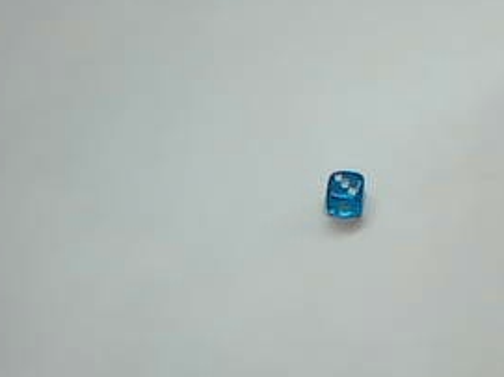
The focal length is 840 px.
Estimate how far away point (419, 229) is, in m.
0.270
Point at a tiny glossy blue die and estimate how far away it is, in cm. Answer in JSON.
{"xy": [344, 194], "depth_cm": 26.2}
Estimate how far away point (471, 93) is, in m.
0.302
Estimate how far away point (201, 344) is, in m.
0.248
